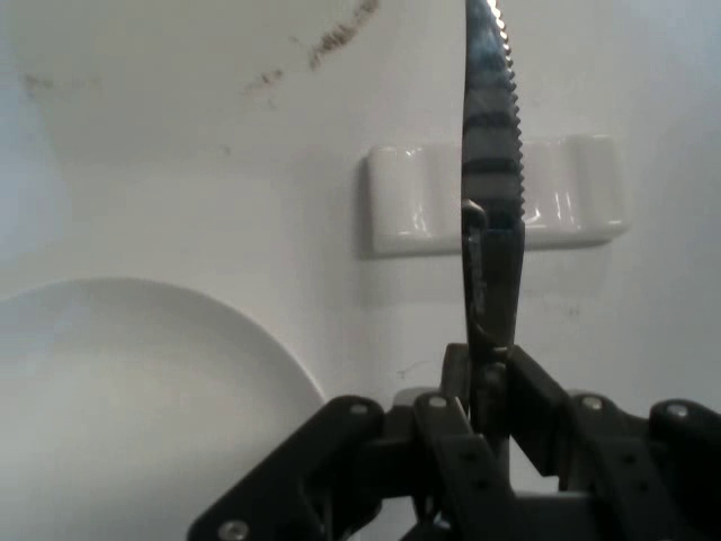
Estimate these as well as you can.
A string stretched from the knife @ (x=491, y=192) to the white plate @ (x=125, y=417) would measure 0.18 m.
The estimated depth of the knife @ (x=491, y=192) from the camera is 0.16 m.
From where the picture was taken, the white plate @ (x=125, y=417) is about 0.27 m away.
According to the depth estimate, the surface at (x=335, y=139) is 0.29 m from the camera.
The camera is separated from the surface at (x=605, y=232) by 0.28 m.
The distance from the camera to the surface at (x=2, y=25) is 0.29 m.
